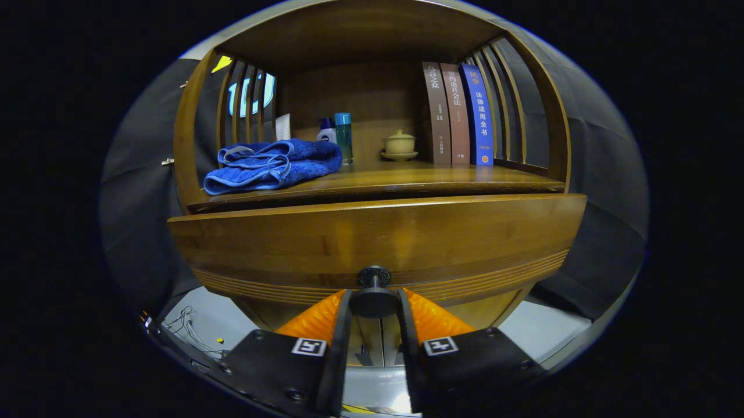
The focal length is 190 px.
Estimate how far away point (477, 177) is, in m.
0.18
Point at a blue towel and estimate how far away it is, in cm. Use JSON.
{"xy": [267, 166], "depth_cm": 16.5}
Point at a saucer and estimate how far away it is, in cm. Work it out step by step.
Position in the image: (407, 155)
Opposite edges: (383, 156), (415, 156)
Span in the image = 415 − 383 = 32 px
Real span ≈ 7.0 cm
Distance = focal length × real span ÷ span in the image = 190 × 7.0 ÷ 32 = 41.6 cm
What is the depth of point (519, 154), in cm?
24.8
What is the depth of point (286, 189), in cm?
18.1
